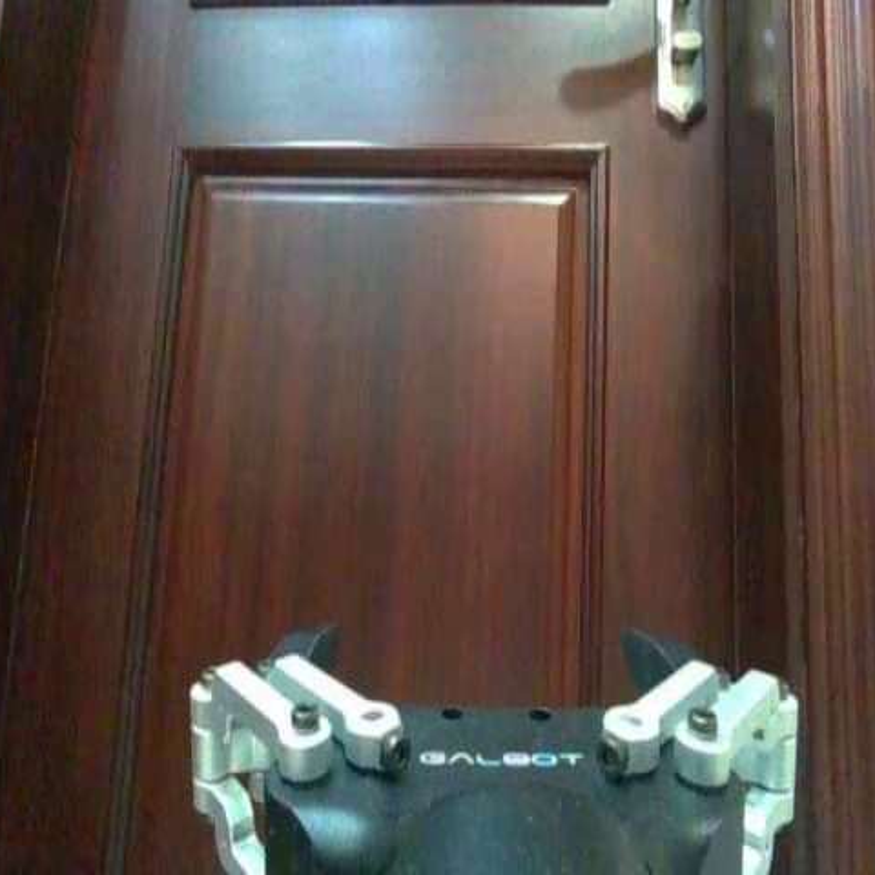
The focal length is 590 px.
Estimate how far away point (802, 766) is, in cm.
40.1
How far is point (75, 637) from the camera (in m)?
0.552
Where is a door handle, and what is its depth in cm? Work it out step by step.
Pixel: (682, 104)
Edge pixels: (658, 63), (704, 63)
Apparent size = 704 - 658 = 46 px
Physical size ≈ 4.2 cm
Distance = focal length · physical size / apparent size = 590 · 4.2 / 46 = 53.9 cm
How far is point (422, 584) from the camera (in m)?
0.543
